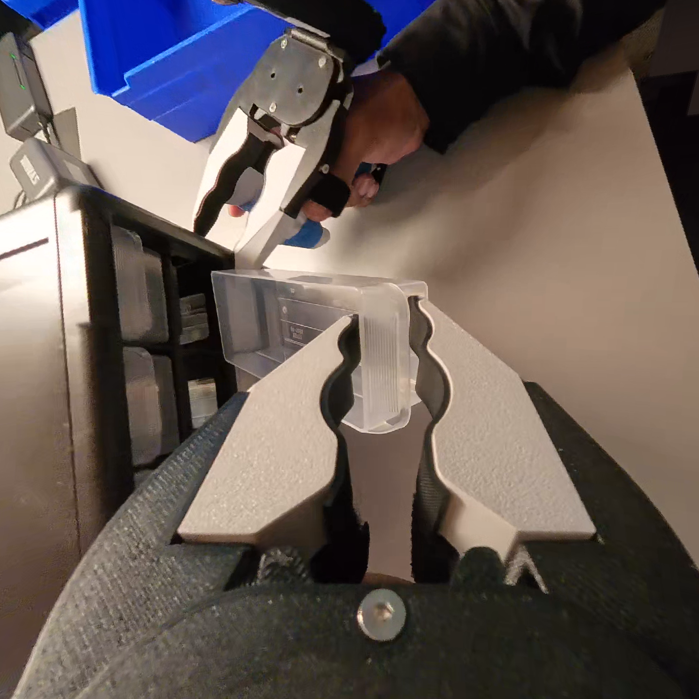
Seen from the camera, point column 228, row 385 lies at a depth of 27.0 centimetres.
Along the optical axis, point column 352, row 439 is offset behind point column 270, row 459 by 27.6 centimetres.
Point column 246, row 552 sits 6.4 centimetres from the camera.
